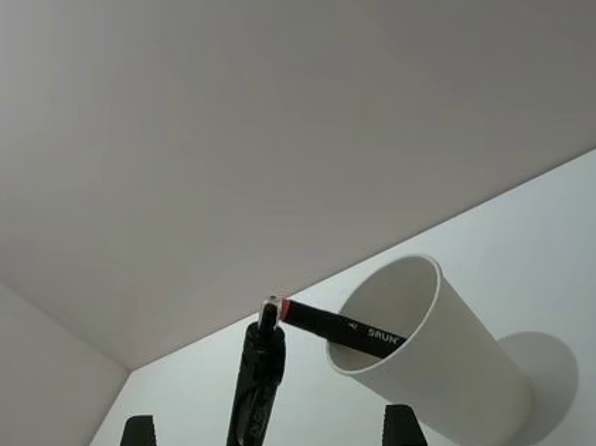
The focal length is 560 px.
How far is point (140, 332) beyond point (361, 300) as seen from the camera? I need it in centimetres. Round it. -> Roughly 54cm
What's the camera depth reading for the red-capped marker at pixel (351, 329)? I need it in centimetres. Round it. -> Roughly 35cm
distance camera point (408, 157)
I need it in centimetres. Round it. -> Roughly 55cm
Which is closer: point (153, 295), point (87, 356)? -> Point (153, 295)
